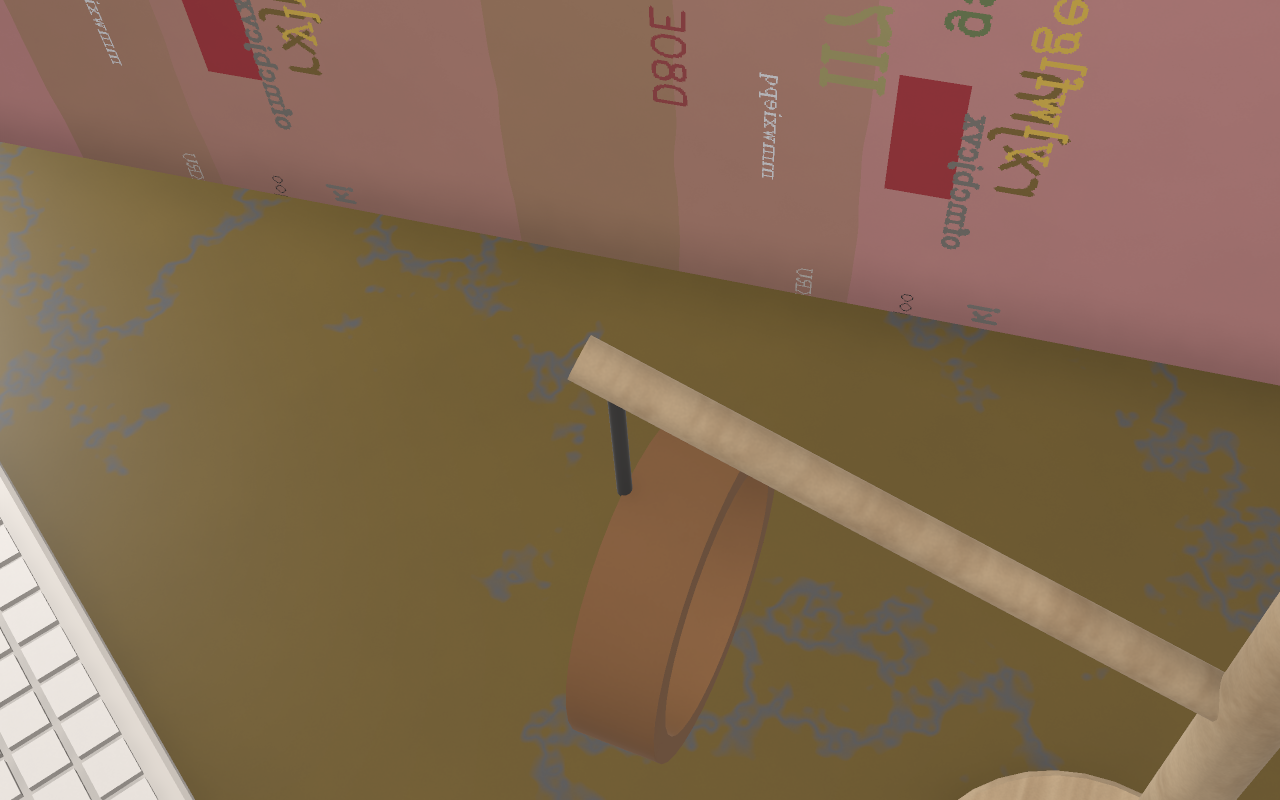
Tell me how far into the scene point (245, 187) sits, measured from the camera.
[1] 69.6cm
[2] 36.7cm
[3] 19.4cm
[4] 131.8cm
[1] 69.6cm

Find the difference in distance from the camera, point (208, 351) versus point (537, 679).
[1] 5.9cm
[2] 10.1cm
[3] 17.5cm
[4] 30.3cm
[2] 10.1cm

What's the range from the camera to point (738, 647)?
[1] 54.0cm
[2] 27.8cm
[1] 54.0cm

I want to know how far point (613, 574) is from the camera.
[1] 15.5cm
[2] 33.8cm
[2] 33.8cm

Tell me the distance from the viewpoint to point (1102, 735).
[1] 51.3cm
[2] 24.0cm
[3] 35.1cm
[1] 51.3cm

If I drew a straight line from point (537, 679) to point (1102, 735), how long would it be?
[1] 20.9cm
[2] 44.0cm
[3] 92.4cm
[1] 20.9cm

